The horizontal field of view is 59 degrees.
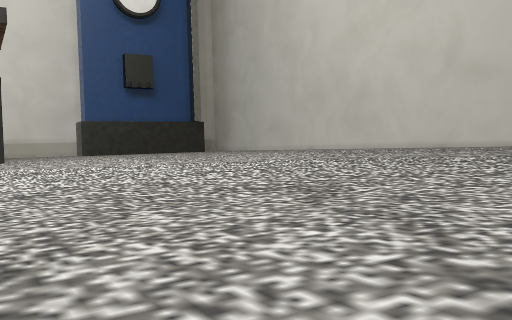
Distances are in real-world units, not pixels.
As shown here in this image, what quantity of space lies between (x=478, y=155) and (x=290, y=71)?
3.19 metres

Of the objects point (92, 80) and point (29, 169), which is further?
point (92, 80)

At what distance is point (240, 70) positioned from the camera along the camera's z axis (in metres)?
5.28

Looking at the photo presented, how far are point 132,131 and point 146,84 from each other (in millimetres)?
518

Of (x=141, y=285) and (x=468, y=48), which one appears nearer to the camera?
(x=141, y=285)

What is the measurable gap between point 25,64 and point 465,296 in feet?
17.41

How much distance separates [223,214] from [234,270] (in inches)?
6.14

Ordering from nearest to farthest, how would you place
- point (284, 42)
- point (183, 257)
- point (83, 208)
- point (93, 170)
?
1. point (183, 257)
2. point (83, 208)
3. point (93, 170)
4. point (284, 42)

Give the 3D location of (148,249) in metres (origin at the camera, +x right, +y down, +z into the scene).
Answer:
(-0.054, 0.045, 0.230)

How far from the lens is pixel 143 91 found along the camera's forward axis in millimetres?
4904

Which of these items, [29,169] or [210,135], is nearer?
[29,169]

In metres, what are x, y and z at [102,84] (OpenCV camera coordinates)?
(-1.580, -0.777, 4.676)

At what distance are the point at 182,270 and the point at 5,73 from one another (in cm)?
519.6

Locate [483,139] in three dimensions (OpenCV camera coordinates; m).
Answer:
(1.402, -0.126, 2.800)

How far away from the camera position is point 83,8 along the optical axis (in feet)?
15.00

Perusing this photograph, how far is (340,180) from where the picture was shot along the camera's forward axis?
0.62 metres

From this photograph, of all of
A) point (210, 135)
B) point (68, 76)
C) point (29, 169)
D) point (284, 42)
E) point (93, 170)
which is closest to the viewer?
point (93, 170)

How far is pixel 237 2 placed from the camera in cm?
526.8

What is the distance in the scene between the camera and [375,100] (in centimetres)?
353.4

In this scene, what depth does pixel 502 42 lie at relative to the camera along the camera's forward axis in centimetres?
267.5

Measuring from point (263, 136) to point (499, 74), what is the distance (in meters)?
2.62

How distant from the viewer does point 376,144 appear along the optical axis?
3545 mm

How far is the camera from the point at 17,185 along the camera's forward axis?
2.349 feet
